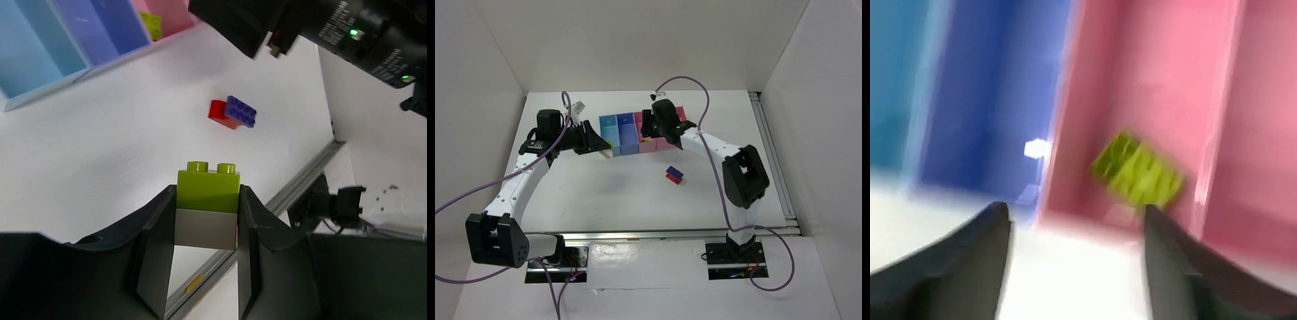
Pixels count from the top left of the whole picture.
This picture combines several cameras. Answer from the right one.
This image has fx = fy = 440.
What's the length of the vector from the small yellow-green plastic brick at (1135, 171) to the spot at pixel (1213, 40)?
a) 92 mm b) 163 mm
a
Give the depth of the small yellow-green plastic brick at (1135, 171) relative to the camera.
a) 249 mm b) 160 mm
a
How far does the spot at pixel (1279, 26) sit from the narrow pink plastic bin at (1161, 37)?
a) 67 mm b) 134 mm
a
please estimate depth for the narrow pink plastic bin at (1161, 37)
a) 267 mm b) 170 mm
a
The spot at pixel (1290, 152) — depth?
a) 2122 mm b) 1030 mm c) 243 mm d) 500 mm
c
